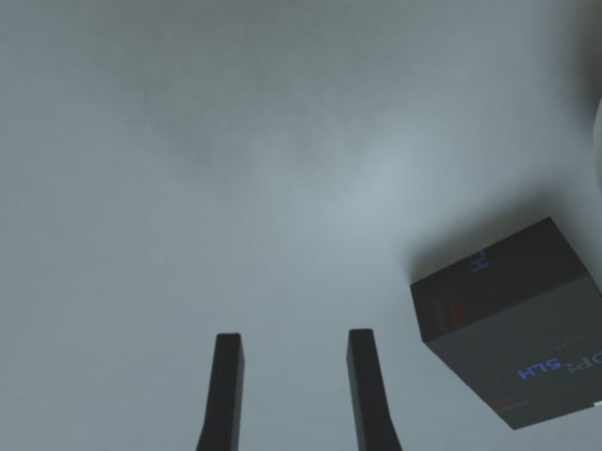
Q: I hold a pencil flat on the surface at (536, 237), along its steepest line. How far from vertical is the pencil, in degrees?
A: 0 degrees
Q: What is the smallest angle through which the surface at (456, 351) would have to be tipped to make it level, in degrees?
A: 0 degrees
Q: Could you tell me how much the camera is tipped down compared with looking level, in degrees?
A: 52 degrees
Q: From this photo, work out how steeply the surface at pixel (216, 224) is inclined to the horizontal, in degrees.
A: 0 degrees
